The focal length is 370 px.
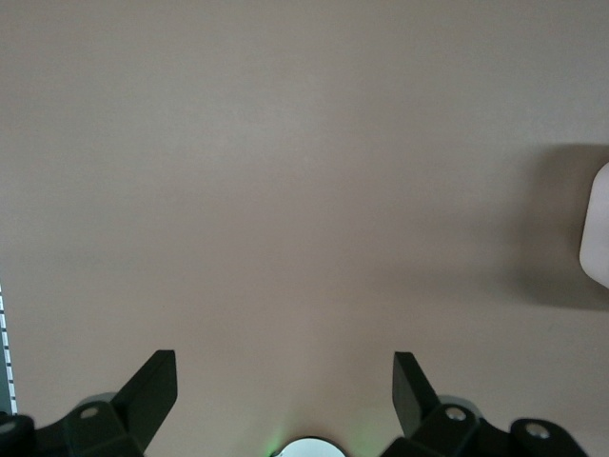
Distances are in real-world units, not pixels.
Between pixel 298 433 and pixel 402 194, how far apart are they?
19.51 inches

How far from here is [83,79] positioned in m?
0.633

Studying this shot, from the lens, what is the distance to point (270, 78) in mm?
595

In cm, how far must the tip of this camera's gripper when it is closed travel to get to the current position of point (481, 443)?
8.7

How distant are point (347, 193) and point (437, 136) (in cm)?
16.6

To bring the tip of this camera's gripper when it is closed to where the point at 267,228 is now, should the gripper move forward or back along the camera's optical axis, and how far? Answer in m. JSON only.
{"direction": "forward", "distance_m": 0.477}

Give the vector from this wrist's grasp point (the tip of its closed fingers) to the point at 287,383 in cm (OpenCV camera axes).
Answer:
(-2.7, 22.1, 52.8)

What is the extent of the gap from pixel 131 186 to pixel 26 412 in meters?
0.561

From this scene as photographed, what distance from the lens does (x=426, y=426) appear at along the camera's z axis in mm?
101

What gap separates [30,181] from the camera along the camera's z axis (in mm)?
681

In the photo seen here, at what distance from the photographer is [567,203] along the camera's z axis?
0.574m

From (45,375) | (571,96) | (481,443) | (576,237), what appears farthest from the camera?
(45,375)

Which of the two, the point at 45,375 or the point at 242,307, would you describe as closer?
the point at 242,307

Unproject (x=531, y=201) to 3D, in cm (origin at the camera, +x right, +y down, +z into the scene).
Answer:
(35.5, -4.9, 58.0)

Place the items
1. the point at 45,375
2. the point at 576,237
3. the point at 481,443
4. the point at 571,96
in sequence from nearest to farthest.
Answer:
the point at 481,443 < the point at 571,96 < the point at 576,237 < the point at 45,375

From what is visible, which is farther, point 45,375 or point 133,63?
point 45,375

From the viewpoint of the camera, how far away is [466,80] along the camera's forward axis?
22.03 inches

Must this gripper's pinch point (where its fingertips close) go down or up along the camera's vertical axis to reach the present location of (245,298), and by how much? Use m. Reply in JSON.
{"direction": "down", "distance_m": 0.057}

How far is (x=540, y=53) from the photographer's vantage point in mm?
540

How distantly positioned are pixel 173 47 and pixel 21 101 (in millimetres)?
303

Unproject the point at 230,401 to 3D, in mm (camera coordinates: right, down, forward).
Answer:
(-150, 329, 715)

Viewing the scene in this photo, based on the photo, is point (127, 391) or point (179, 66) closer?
point (127, 391)

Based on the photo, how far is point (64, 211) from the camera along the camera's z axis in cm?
68.4

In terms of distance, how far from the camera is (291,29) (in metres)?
0.577

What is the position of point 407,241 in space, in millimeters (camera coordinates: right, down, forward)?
(167, 15, 616)

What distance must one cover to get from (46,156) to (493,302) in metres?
0.833

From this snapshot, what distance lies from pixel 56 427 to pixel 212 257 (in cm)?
56.6
